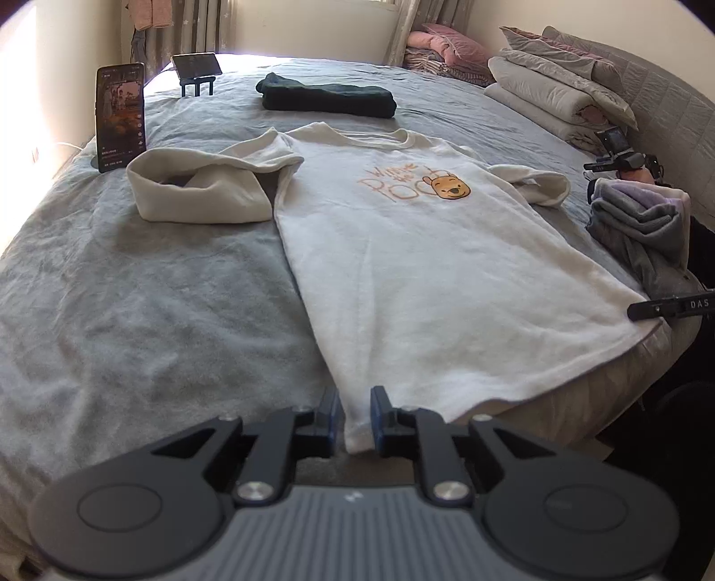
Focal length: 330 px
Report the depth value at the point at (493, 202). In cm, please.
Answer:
37.8 centimetres
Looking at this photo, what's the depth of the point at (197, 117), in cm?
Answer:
47.8 centimetres
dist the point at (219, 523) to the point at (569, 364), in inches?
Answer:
10.7 inches
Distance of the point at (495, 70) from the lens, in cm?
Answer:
120.7 centimetres
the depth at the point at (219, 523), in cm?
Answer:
4.9 centimetres
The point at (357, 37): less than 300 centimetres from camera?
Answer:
yes
